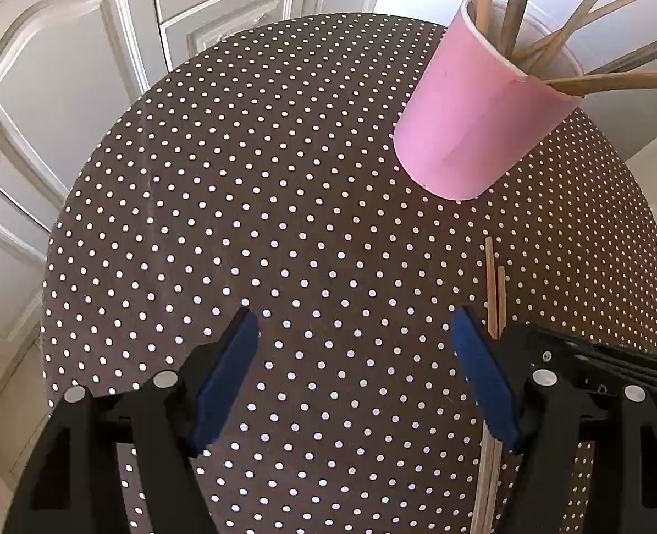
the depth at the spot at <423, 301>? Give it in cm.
18.4 centimeters

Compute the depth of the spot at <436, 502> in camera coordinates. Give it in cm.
15.1 centimeters

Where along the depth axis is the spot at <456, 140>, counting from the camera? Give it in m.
0.159 meters

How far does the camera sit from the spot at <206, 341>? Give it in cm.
16.0 centimeters

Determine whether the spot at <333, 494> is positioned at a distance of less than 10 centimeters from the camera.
no

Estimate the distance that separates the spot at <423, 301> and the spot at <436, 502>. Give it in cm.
12.1 centimeters

